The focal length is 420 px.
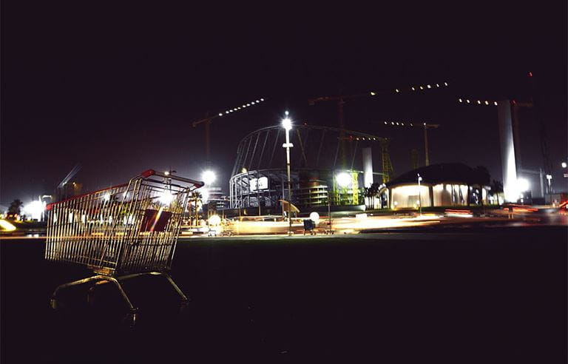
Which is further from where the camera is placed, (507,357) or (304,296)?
(304,296)

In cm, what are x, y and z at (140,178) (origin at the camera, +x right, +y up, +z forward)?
(-148, 3, 429)

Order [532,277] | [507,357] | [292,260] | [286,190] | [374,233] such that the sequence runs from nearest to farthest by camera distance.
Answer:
[507,357] < [532,277] < [292,260] < [374,233] < [286,190]

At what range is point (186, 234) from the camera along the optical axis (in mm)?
22141

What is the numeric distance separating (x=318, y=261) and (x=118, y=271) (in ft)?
16.2

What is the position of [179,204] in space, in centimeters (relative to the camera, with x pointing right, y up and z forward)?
(-130, -28, 516)

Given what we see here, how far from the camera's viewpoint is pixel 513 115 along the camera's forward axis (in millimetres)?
68438

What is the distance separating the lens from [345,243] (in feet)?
42.8

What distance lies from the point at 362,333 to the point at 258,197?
7334cm

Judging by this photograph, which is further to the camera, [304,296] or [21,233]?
[21,233]

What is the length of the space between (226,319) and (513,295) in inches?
134

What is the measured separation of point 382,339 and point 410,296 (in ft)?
6.20

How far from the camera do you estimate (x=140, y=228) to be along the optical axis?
15.6 ft

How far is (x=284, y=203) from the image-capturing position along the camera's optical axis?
22.3m

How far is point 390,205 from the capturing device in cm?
6328

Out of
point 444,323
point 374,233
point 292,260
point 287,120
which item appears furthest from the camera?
point 287,120

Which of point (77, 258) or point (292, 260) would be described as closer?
point (77, 258)

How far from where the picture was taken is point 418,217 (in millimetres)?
32000

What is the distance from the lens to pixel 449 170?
61156 millimetres

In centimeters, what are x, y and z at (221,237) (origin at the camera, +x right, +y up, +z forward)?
(-264, -236, 1758)

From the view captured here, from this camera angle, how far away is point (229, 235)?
19.0 meters

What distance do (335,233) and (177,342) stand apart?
1503 centimetres

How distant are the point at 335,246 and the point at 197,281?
6.10 metres
